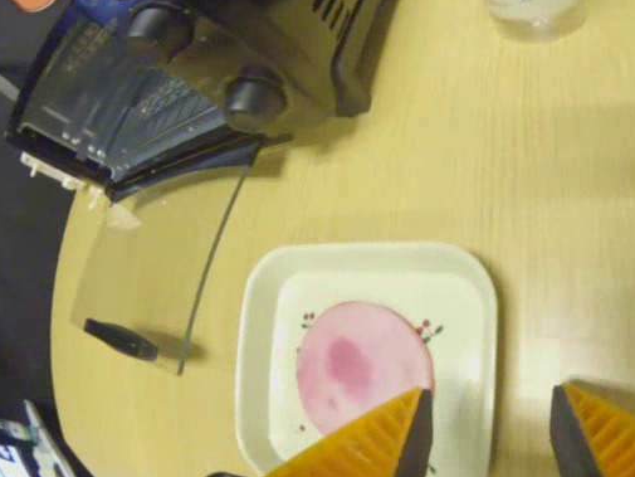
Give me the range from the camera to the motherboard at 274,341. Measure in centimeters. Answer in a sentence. This photo doesn't show any motherboard.
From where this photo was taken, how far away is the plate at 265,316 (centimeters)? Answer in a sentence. Relative to the camera, the plate at 265,316 sits at a depth of 23.5 centimeters.
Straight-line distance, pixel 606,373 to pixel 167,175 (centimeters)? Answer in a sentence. Going straight from pixel 606,373 to pixel 167,175 covers 36.5 centimeters.
